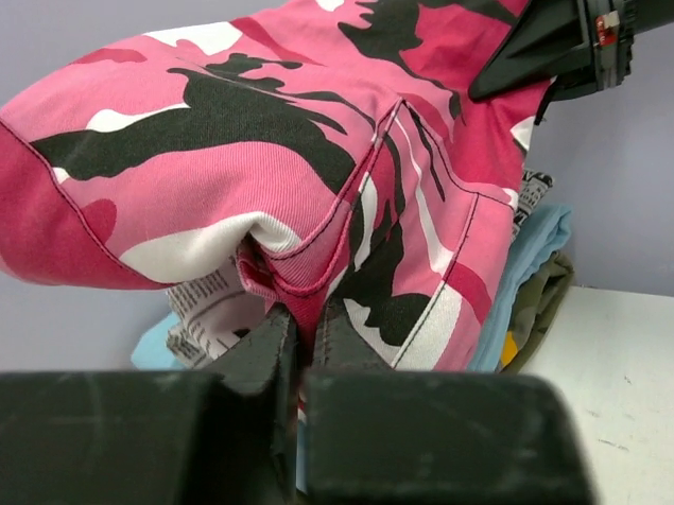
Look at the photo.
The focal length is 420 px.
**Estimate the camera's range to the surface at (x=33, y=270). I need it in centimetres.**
16 cm

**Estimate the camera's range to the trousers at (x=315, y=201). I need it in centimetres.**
12 cm

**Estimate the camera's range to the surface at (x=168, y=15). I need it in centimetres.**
34 cm

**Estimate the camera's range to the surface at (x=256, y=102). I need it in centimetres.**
14 cm

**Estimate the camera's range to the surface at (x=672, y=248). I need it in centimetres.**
39 cm

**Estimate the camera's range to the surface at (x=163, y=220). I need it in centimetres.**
13 cm

